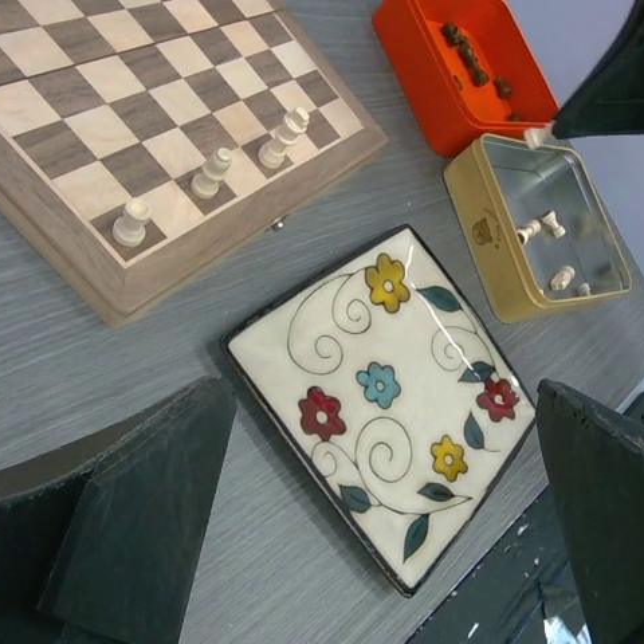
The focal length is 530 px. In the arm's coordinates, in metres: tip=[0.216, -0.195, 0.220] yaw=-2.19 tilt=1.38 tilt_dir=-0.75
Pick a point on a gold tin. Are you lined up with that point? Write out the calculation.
Gold tin: at (475, 215)
Going straight down, the gripper lands at: (191, 486)
Offset right in the image ≈ 0.226 m
Offset up in the image ≈ 0.278 m
Image right, in the arm's axes = (cos(yaw), sin(yaw)) = (cos(-2.19), sin(-2.19)) = (-0.580, -0.814)
Image up, in the arm's axes = (-sin(yaw), cos(yaw)) = (0.814, -0.580)
Move = offset right * image right + offset up * image up = 0.226 * (-0.580, -0.814) + 0.278 * (0.814, -0.580) = (0.095, -0.345) m
Target = tip + move = (0.216, -0.195) + (0.095, -0.345) = (0.311, -0.540) m
Distance to move = sqrt(0.095^2 + (-0.345)^2) = 0.358 m
Lined up (within 0.02 m)? 0.358 >= 0.02, so no
